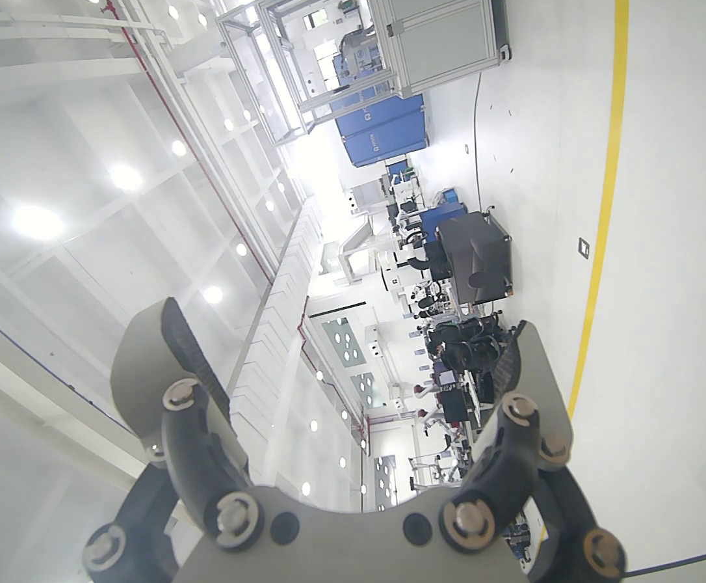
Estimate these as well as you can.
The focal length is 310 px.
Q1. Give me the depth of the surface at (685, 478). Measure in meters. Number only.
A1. 1.10

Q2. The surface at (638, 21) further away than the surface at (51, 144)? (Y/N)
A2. N

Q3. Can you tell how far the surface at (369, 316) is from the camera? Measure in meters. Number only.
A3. 6.75

